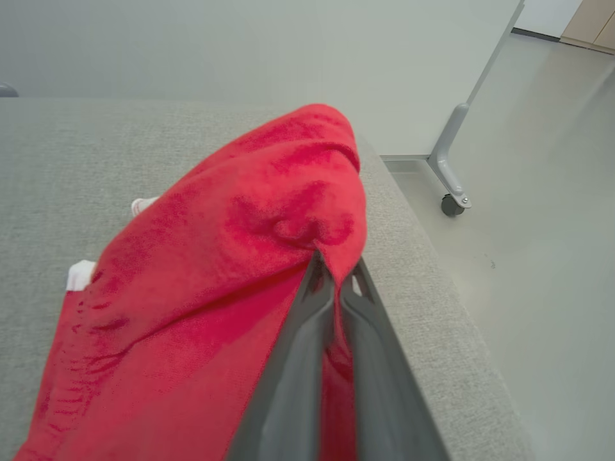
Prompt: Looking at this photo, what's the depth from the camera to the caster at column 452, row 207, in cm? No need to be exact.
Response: 83 centimeters

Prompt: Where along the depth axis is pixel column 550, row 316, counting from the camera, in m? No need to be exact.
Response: 0.69 meters

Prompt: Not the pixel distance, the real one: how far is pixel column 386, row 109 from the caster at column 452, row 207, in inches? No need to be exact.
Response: 13 inches

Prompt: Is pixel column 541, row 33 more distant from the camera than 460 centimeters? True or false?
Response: False

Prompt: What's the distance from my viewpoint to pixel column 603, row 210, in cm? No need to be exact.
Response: 96 centimeters

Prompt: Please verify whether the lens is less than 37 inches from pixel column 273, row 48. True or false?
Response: True

